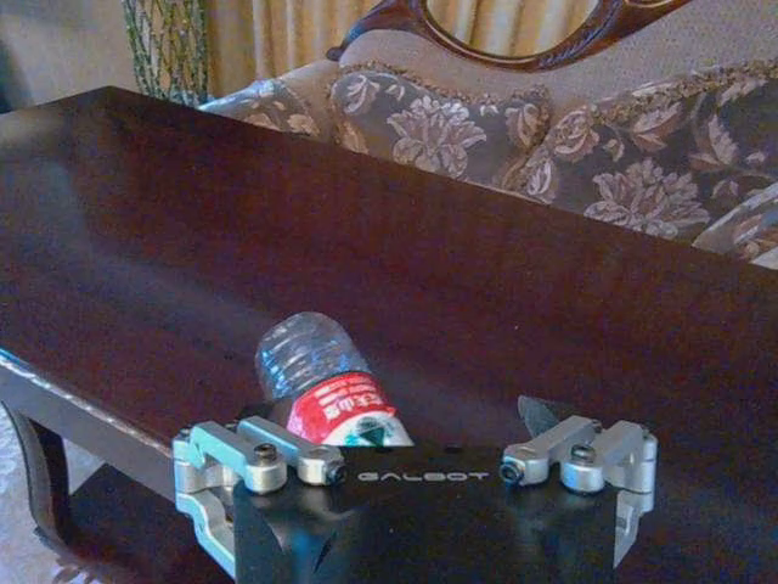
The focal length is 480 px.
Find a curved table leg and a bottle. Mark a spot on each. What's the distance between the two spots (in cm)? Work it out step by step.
Curved table leg: pixel (41, 444), depth ≈ 79.1 cm
Bottle: pixel (311, 368), depth ≈ 27.3 cm
Gap across the image ≈ 57.2 cm
Depth gap = 79.1 - 27.3 = 51.8 cm
Straight-line distance = sqrt(gap across the image^2 + depth gap^2) = sqrt(57.2^2 + 51.8^2) = 77.2 cm
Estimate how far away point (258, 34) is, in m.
2.399
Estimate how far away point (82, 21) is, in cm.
238.7
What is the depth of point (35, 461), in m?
0.813
